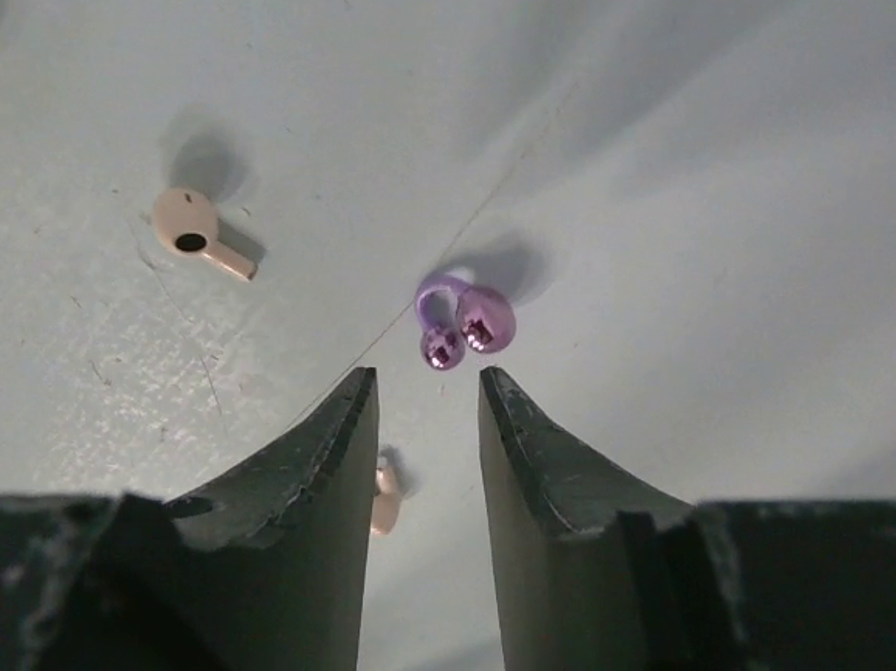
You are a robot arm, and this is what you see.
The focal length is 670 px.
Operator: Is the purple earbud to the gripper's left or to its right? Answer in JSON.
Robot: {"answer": "right"}
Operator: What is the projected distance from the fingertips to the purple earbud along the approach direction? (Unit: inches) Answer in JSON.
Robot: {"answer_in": 1.2}
